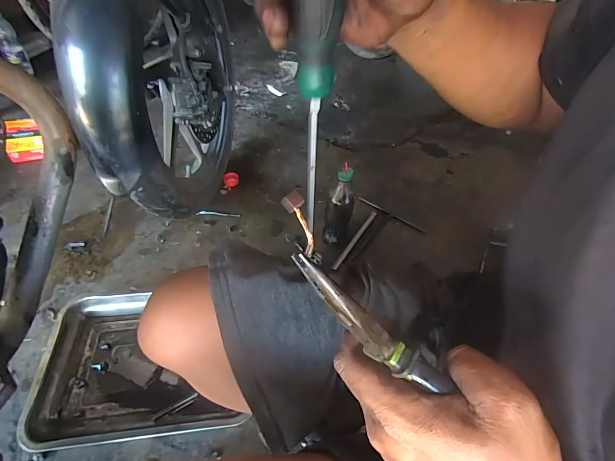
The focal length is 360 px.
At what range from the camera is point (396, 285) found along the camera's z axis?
0.374m

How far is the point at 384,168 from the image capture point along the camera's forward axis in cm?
104.4

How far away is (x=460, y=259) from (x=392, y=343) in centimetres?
71.6

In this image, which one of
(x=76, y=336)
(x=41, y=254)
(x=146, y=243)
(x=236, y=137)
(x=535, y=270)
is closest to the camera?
(x=535, y=270)

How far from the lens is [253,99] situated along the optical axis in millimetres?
1312

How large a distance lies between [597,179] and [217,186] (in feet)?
2.765

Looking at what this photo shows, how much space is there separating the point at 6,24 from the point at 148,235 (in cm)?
103.4

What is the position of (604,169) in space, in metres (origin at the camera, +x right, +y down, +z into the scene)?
(0.162, -0.034, 0.199)

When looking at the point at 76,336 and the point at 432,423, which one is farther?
the point at 76,336

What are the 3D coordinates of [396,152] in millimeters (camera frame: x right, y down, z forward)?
(282, -247, 1137)

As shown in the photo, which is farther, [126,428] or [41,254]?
[126,428]

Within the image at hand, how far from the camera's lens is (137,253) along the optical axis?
2.596ft

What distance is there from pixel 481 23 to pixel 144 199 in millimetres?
560

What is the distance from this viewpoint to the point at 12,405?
22.26 inches

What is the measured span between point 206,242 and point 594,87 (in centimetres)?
74.7

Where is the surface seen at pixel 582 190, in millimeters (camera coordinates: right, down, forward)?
(159, -24, 211)

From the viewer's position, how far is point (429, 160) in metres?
1.102

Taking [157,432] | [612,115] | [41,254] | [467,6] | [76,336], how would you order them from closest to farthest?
[612,115]
[467,6]
[41,254]
[157,432]
[76,336]

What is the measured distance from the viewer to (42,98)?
36.6cm

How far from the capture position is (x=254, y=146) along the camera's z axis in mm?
1107

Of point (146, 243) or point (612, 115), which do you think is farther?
point (146, 243)

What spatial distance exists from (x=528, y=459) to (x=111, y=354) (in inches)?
25.95

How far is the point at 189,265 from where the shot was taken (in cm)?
78.6
